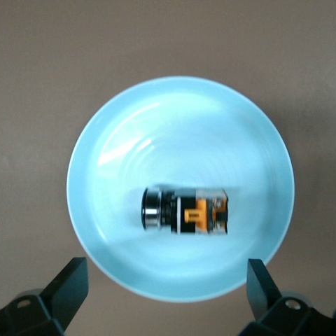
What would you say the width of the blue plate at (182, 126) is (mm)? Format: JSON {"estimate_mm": 185}
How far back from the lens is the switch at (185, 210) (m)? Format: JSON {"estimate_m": 0.204}
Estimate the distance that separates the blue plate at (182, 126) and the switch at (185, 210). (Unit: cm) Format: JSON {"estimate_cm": 7.1}
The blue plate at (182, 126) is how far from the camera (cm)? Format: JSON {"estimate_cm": 22.7}
